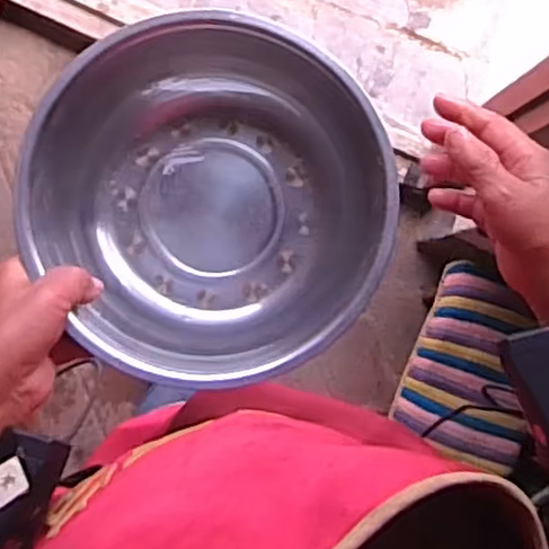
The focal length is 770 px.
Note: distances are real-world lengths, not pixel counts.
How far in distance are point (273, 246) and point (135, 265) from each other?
95mm

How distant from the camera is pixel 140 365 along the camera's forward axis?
1.500 ft

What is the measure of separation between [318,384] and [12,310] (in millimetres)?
932

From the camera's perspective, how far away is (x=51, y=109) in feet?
1.52

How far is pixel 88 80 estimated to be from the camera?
47.6cm

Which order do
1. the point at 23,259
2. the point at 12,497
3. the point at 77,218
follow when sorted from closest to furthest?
the point at 12,497 < the point at 23,259 < the point at 77,218

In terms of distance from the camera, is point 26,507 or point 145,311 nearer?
point 26,507

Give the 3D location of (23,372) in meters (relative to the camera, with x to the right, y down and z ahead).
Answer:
(-0.138, 0.054, 0.431)

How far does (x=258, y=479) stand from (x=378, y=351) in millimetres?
1056

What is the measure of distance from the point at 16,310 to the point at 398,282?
97.4 centimetres

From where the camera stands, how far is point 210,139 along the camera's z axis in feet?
1.74

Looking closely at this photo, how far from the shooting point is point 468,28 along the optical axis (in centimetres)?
136.2

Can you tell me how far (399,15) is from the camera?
4.420 feet

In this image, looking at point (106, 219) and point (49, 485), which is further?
point (106, 219)

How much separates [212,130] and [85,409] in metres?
0.83

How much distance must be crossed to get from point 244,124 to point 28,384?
22.3 cm

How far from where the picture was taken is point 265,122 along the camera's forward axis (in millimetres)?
530

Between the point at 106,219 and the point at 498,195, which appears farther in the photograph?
the point at 106,219

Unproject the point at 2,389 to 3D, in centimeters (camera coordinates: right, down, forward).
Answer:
(-14.6, 6.2, 42.3)

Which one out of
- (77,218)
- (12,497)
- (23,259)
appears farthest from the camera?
(77,218)

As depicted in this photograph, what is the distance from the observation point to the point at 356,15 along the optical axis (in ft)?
4.40

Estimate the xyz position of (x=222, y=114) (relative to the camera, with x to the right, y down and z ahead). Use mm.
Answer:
(-36, -111, 529)

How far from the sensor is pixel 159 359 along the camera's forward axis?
1.529 feet
